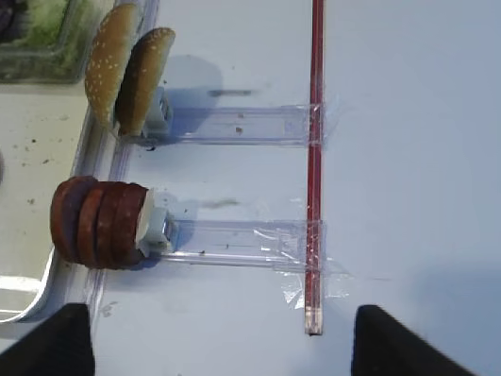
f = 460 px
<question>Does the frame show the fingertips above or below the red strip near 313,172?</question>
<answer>below</answer>
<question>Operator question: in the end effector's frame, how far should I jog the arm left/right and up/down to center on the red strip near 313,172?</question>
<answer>7.5 centimetres right, 3.3 centimetres down</answer>
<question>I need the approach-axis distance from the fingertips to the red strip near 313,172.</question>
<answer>25.9 centimetres</answer>
